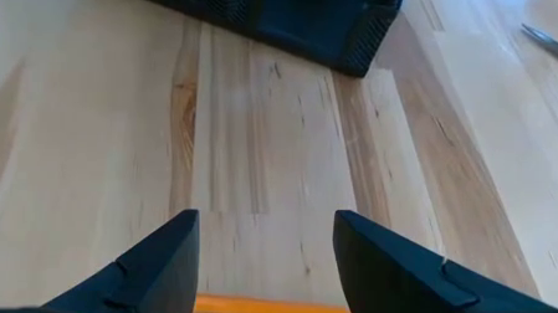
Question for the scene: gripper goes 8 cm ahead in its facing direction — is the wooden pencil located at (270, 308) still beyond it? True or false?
False.

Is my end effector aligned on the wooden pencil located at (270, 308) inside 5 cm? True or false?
False.

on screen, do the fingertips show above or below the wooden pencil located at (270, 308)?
Above.

